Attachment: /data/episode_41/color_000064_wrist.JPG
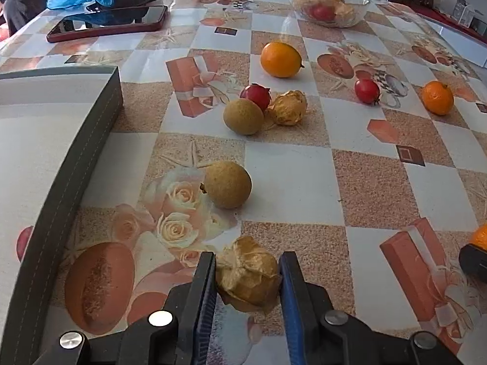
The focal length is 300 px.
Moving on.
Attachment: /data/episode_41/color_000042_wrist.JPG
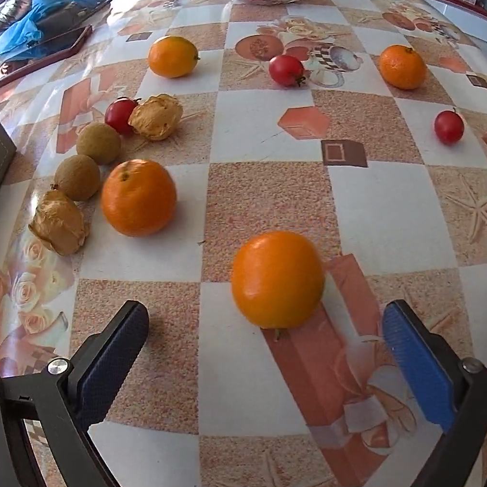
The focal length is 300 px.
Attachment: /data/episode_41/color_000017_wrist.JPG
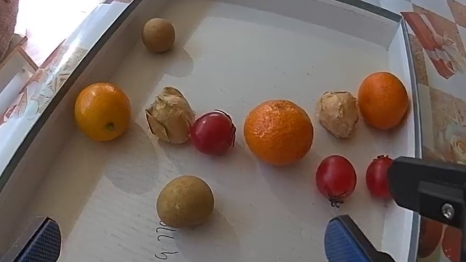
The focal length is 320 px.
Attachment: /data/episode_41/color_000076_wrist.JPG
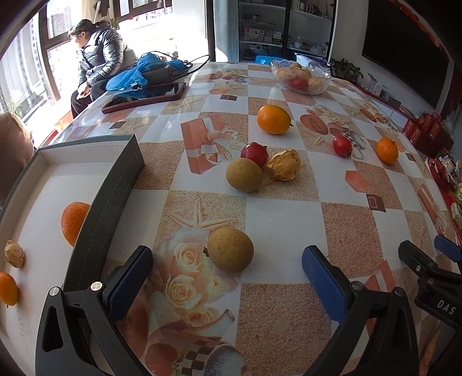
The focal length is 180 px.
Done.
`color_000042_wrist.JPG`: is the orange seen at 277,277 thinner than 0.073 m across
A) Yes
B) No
A
